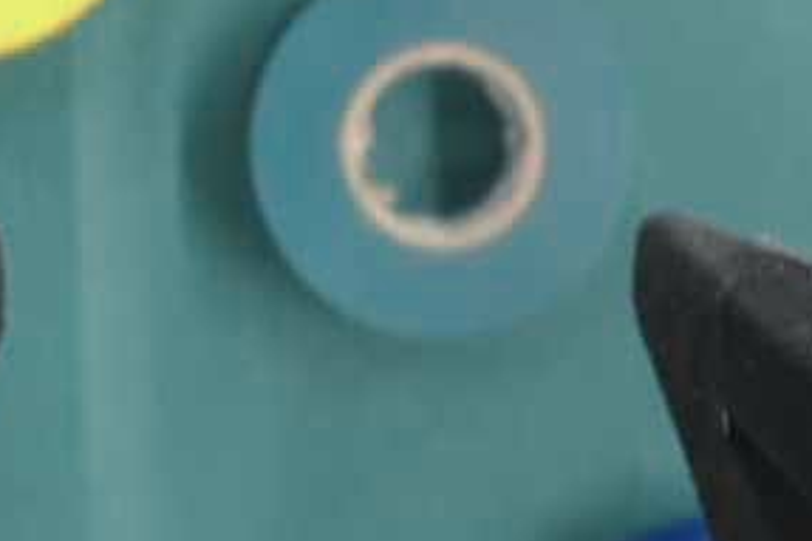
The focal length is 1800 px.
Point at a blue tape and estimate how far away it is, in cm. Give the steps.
Position in the image: (417, 1)
Endpoints: (253, 145), (629, 145)
Span in the image = 629 - 253 = 376 px
Physical span ~ 7.1 cm
Depth = focal length * physical span / span in the image = 1800 * 7.1 / 376 = 34.0 cm
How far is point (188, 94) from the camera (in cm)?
34.4
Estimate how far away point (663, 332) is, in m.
0.161
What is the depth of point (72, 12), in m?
0.324
